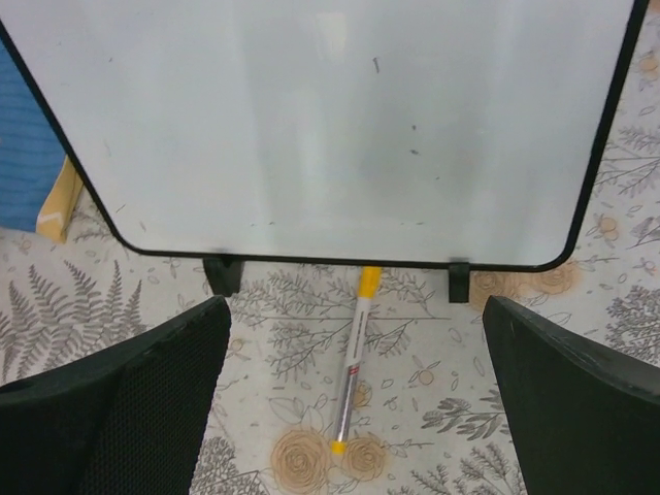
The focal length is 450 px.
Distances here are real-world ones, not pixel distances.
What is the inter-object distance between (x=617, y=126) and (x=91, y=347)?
414 millimetres

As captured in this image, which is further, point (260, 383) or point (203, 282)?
point (203, 282)

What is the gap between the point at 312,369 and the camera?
0.989 ft

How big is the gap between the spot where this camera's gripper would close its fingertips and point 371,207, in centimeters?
11.7

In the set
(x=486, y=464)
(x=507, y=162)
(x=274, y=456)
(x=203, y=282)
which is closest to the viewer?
(x=507, y=162)

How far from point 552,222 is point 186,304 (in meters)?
0.252

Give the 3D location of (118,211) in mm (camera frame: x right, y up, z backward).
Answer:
(-138, 23, -302)

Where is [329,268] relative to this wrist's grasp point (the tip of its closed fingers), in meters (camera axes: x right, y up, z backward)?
(-0.010, 0.005, -0.169)

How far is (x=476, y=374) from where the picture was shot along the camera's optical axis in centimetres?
28.0

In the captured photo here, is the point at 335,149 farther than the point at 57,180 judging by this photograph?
No

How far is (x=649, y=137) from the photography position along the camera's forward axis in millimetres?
298

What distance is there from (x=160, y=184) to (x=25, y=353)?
0.185 m

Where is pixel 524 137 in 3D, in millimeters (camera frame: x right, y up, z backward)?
(95, 53, -211)

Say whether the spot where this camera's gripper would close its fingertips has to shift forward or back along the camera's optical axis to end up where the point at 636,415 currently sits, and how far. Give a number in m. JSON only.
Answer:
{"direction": "back", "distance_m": 0.083}

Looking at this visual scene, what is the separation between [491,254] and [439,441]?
122 mm

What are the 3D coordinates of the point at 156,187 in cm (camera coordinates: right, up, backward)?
(-10.6, 3.7, -28.0)

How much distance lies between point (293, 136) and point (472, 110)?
0.092 meters

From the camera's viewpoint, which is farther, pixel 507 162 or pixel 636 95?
pixel 636 95

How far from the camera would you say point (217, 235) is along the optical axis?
0.297 meters

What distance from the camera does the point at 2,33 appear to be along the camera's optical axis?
9.21 inches

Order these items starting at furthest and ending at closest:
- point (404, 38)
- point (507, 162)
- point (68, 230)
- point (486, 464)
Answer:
point (68, 230) > point (486, 464) > point (507, 162) > point (404, 38)

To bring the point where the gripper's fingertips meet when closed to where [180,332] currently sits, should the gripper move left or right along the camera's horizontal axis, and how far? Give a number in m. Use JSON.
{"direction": "left", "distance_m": 0.047}

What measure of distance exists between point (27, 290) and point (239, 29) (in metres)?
0.281

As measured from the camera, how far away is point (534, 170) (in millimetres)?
221

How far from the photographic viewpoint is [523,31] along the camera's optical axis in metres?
0.181

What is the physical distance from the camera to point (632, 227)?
11.19 inches

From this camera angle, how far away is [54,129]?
26.7cm
